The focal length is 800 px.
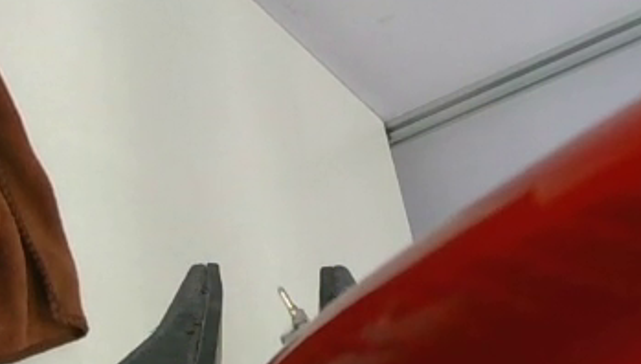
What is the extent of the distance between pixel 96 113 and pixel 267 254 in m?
0.192

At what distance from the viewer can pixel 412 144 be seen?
3.642ft

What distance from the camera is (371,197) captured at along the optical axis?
90.6 cm

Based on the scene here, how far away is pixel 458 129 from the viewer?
108.7 centimetres

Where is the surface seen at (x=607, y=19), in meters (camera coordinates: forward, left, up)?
(0.995, -0.353, 0.201)

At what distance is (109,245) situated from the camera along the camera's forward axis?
458 mm

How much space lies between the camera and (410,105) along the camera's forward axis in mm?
1082

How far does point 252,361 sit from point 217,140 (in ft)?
1.766

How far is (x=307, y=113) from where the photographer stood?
0.821 m

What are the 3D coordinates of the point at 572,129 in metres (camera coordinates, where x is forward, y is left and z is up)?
(1.013, -0.315, 0.066)

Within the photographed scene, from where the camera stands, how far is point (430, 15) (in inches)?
36.32

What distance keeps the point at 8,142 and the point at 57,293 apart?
0.257ft

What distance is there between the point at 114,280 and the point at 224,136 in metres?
0.212

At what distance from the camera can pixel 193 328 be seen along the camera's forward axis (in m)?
0.103

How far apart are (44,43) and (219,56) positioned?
22.6 cm

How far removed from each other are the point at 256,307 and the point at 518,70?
98.5 cm

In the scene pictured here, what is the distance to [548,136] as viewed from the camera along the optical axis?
1023mm

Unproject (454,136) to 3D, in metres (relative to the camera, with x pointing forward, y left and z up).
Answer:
(1.085, -0.180, 0.061)
